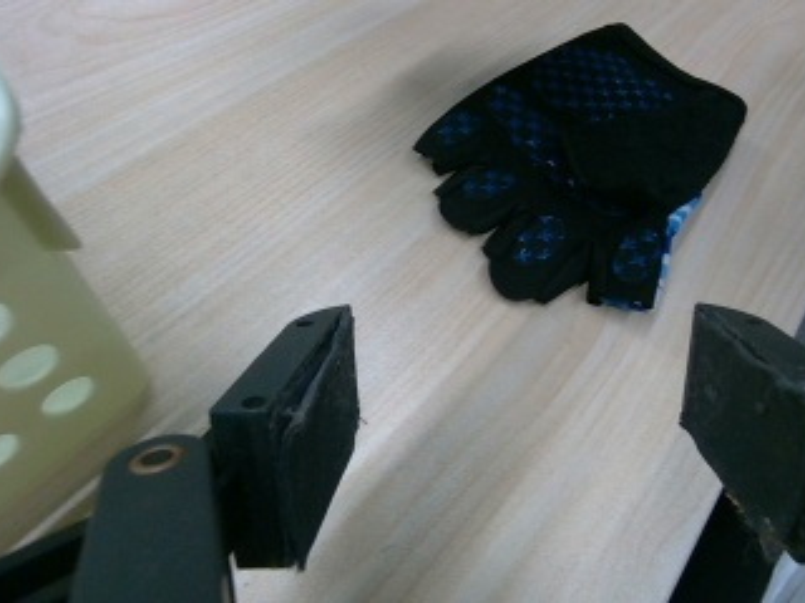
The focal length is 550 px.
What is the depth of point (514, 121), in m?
0.190
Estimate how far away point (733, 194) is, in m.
0.205
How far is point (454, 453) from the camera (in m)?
0.137
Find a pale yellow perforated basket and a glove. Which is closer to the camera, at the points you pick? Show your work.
Pale yellow perforated basket: at (46, 370), depth ≈ 9.7 cm
Glove: at (582, 146), depth ≈ 18.8 cm
Comparison: 9.7 < 18.8
Closer: pale yellow perforated basket
